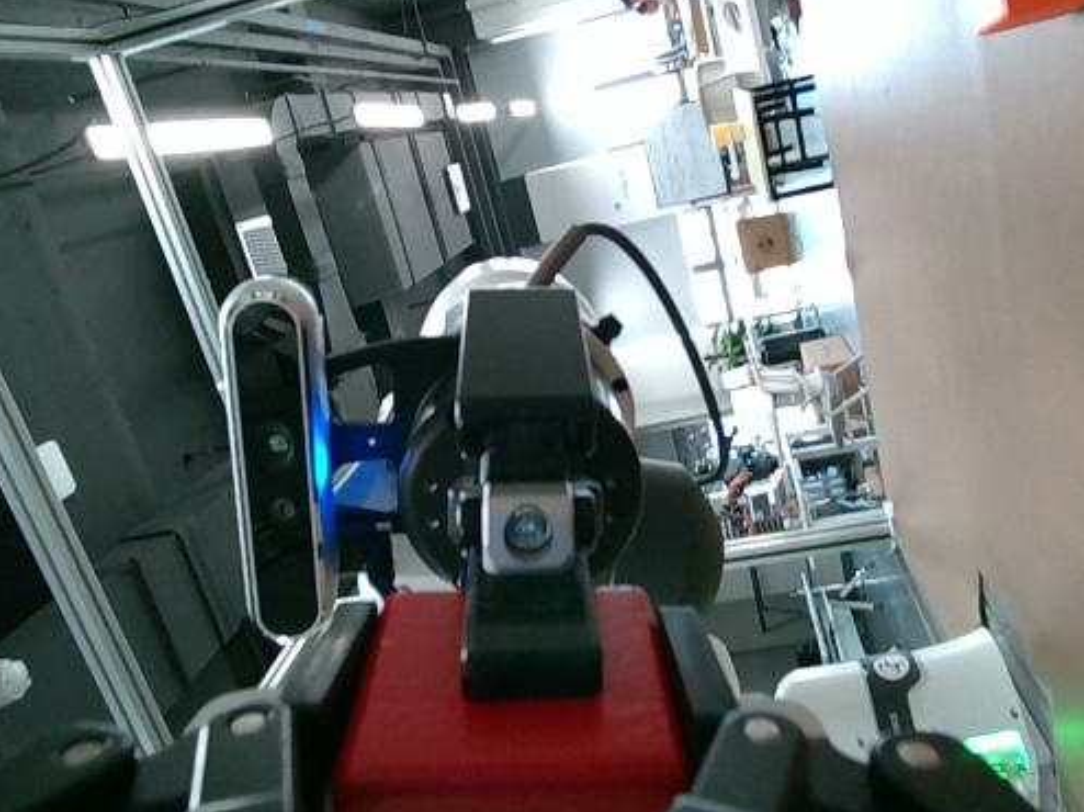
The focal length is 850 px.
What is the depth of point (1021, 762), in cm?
83.0
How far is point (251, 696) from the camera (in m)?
0.120
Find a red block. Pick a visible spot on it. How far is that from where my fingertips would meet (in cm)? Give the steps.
Where the fingertips would meet: pixel (526, 650), depth ≈ 16.4 cm
Red block: pixel (442, 777), depth ≈ 11.6 cm
Forward = object depth - fingertip depth = 11.6 - 16.4 = -4.8 cm
Right of the fingertips ≈ -0.8 cm
Down from the fingertips ≈ 0.0 cm
Total distance = √(forward² + right² + down²) = √((-4.8)² + (-0.8)² + 0.0²) = 4.9 cm
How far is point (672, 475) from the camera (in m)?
0.297
